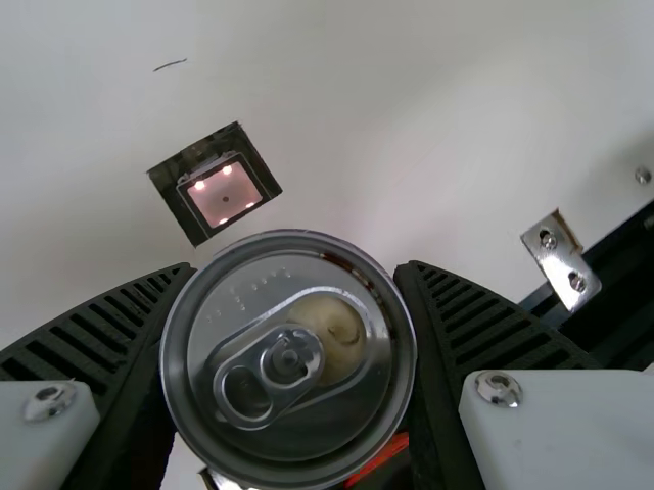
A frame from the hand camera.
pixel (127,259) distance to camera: 0.26 meters.
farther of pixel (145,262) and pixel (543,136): Pixel (543,136).
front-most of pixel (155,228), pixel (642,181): Pixel (155,228).
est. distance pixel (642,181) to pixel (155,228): 0.37 meters.
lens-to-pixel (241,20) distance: 0.28 meters.
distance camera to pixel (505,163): 0.30 meters.
